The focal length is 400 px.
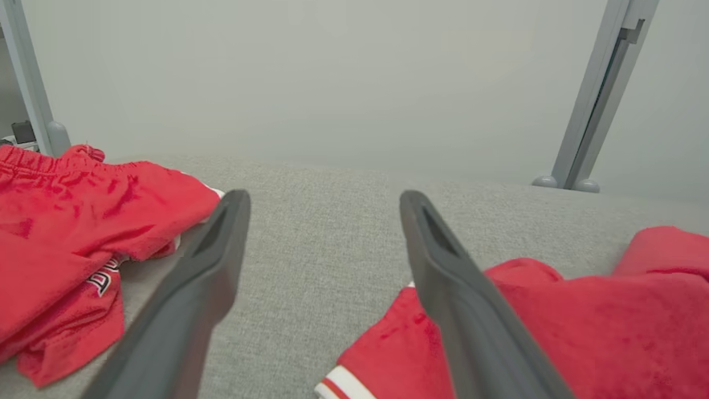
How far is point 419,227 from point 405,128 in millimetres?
615

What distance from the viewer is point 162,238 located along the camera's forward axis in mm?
247

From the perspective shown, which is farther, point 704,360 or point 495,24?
point 495,24

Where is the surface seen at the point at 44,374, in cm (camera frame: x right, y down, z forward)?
(-15.1, 8.6, 18.5)

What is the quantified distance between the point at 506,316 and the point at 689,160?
0.782 m

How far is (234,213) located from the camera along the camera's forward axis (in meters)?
0.091

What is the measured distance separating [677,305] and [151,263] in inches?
11.75

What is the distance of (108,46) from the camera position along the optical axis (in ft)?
2.240

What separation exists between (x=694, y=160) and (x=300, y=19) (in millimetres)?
682

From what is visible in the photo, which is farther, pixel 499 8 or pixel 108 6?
pixel 108 6

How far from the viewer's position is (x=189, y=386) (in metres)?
0.067

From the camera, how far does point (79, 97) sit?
751mm

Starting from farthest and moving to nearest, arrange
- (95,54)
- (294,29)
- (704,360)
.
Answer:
(95,54)
(294,29)
(704,360)

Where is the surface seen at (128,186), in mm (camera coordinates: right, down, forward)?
(-173, -10, 291)

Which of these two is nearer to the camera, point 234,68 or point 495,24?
point 495,24

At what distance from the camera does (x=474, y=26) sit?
58.6cm

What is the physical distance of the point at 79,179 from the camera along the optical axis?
28.6 cm

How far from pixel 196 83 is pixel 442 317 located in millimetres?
730

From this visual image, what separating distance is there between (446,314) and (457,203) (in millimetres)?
297

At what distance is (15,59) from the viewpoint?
28.49 inches

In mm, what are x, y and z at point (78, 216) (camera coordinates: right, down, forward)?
(-180, 11, 246)

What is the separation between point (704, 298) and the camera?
184 millimetres

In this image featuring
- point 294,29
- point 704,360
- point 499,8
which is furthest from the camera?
point 294,29
